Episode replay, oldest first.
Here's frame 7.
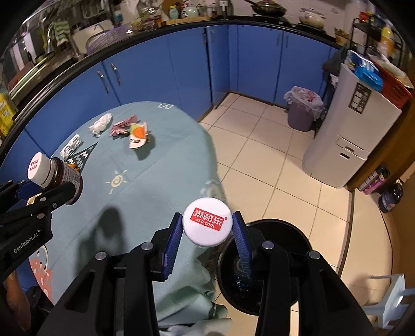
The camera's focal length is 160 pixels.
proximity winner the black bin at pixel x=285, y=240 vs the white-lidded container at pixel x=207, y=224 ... white-lidded container
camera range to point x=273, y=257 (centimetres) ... 6
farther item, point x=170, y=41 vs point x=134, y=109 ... point x=170, y=41
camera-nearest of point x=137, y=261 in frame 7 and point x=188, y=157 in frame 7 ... point x=137, y=261 in frame 7
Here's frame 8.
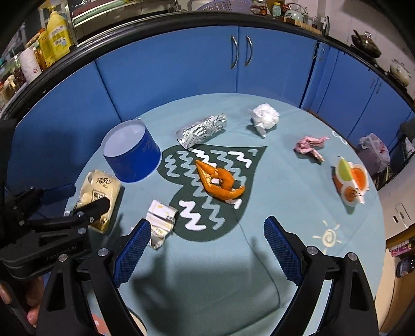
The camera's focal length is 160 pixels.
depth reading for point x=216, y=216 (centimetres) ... 17
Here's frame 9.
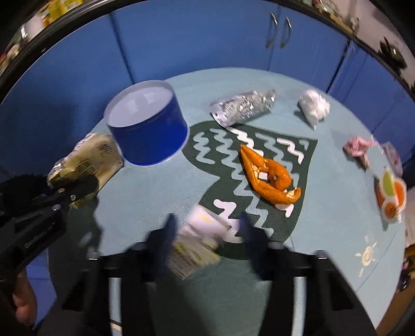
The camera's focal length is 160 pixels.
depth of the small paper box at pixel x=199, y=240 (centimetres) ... 11
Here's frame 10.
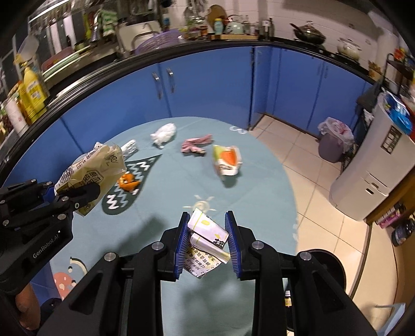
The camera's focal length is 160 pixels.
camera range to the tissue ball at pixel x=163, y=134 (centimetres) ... 35
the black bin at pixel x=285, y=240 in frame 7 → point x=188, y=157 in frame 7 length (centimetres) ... 32
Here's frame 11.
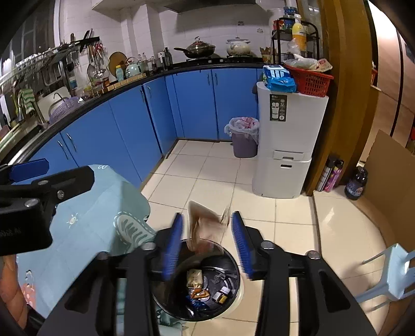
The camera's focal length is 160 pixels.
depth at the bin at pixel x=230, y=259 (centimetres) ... 34
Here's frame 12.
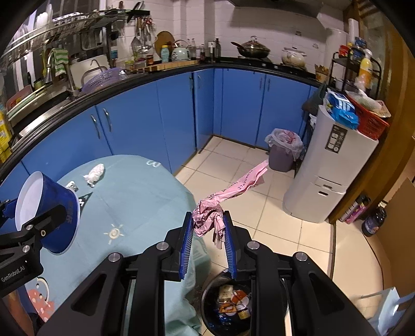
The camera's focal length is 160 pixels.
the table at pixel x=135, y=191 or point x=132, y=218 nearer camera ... point x=132, y=218
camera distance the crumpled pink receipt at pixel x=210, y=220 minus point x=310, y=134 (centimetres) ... -94
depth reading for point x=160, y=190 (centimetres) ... 35
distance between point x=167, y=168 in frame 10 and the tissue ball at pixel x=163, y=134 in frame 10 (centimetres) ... 9
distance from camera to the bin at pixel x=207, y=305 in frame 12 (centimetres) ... 41
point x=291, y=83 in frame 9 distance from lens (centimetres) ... 21
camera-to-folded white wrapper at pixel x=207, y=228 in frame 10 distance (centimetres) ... 10
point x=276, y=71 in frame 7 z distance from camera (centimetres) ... 101
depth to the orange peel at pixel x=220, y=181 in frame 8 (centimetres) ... 19
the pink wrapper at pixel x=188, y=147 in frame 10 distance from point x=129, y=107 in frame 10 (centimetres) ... 32
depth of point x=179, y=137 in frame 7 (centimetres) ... 29
